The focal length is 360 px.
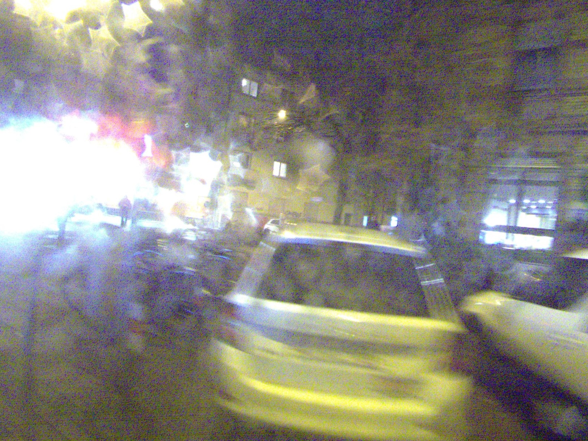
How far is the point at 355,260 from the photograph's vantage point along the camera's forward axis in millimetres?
2438

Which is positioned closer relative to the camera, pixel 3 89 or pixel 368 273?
pixel 368 273

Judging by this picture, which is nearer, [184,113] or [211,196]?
[184,113]

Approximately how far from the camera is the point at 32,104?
24944 millimetres

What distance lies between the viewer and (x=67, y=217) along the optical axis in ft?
35.1

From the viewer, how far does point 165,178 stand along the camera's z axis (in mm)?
27710

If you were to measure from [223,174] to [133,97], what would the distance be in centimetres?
2959

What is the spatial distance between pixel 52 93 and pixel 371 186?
3583 cm

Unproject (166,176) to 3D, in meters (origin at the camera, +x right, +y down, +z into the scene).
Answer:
(-9.48, -3.18, 27.58)

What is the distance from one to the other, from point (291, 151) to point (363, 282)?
32575 millimetres

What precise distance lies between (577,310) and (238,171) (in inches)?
1184

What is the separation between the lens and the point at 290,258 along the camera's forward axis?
250 centimetres

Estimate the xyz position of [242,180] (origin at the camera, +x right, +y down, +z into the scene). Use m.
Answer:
(-4.43, -3.35, 31.74)

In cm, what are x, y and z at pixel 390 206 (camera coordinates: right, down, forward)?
(1137, -158, 4252)

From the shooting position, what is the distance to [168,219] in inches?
928

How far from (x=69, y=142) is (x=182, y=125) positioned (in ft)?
90.3

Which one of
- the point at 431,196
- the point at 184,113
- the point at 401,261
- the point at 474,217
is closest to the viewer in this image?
the point at 401,261

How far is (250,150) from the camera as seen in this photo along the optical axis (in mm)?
32967

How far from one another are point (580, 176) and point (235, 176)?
84.4 ft

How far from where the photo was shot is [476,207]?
33.7 ft

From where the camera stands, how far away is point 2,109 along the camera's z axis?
2532 cm

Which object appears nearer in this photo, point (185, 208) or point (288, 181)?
point (185, 208)

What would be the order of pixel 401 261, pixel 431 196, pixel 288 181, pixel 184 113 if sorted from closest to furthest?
pixel 401 261
pixel 184 113
pixel 431 196
pixel 288 181
